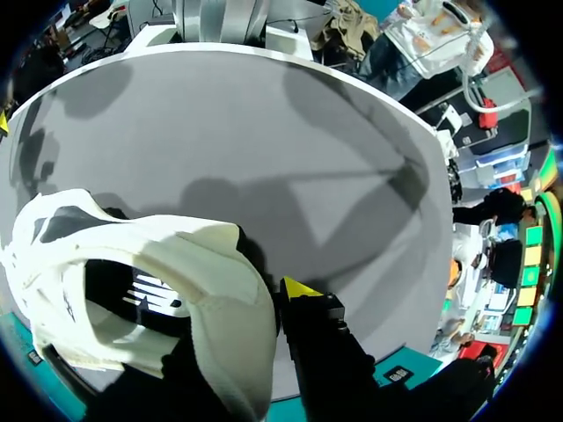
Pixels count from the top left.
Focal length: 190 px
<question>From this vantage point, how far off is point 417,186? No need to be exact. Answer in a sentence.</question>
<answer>Point 417,186 sits 0.34 meters from the camera.</answer>
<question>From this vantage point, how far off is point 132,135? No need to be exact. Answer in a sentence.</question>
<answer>Point 132,135 sits 0.18 meters from the camera.</answer>
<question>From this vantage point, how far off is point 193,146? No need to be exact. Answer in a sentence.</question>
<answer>Point 193,146 sits 0.21 meters from the camera.</answer>
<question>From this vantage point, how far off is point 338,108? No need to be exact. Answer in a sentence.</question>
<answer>Point 338,108 sits 0.29 meters from the camera.</answer>
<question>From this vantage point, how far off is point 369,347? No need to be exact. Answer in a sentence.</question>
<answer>Point 369,347 sits 0.26 meters from the camera.</answer>
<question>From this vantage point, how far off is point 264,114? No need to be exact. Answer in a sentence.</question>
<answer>Point 264,114 sits 0.24 meters from the camera.</answer>
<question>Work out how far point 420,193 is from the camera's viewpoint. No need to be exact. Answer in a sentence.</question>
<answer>From the lens, point 420,193 is about 0.34 meters away.</answer>
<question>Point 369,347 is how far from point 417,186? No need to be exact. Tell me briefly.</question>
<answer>Straight-line distance, point 417,186 to point 369,347: 0.37 meters.</answer>
